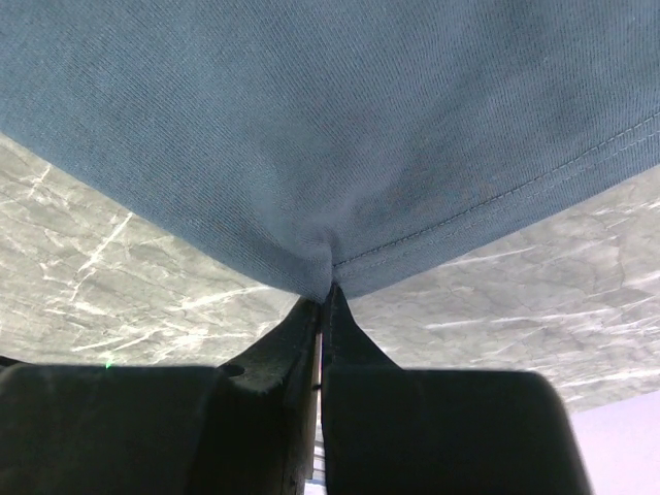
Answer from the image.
Report the point-to-point distance between the surface at <137, 312> and the surface at <447, 101>. [mm] -> 130mm
Report the point-to-point distance between the surface at <443, 359> and the surface at <397, 228>. [mm] -> 101mm
Report the point-to-point distance between the surface at <286, 275> and the surface at <547, 372>. [mm] -> 172mm
Which sits closer to the camera, the surface at <397, 228> or the surface at <137, 312>, in this frame? -> the surface at <397, 228>
